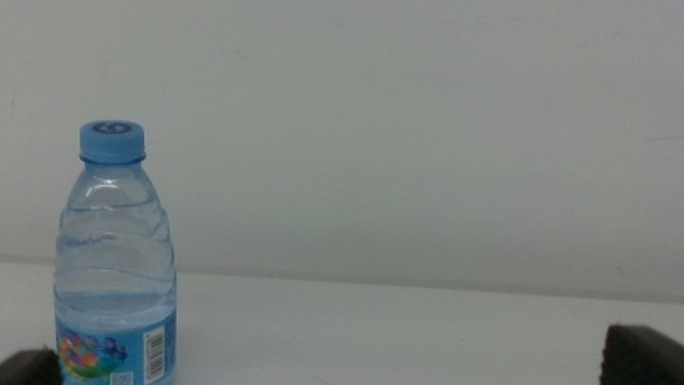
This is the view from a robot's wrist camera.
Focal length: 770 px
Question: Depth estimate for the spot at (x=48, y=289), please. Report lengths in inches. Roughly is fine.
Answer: 22 inches

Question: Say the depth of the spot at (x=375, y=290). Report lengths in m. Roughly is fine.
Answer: 0.62 meters

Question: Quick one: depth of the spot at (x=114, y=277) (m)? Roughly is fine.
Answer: 0.41 meters

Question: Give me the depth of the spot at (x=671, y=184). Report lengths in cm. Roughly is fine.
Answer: 68 centimeters

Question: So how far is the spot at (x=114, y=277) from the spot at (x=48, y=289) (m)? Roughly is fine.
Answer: 0.18 meters

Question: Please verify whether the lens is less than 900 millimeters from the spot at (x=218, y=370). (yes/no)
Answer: Yes

